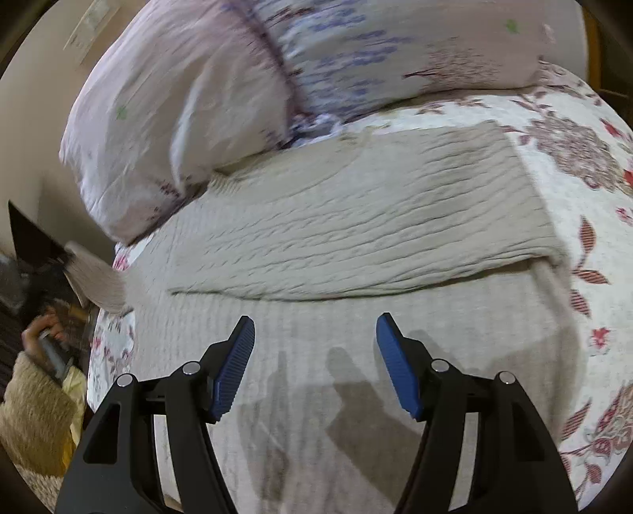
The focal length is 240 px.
viewer distance to the spot at pixel column 304, row 204 (mm):
242
distance between the spot at pixel column 446, row 145 and the spot at pixel column 304, row 204 (mm):
154
Euclidean the spot at pixel column 137, row 231–the spot at pixel column 307, row 352 (mm):
471
depth of the spot at pixel column 373, row 134 (mm):
250
farther from lens, the spot at pixel column 446, row 145 or the spot at pixel column 391, row 140:
spot at pixel column 391, row 140
the spot at pixel column 137, row 231 camera distance (mm):
421
the spot at pixel column 321, row 418 z distance from camera (mm):
141
distance from camera to the spot at pixel column 307, row 352 (mm):
171
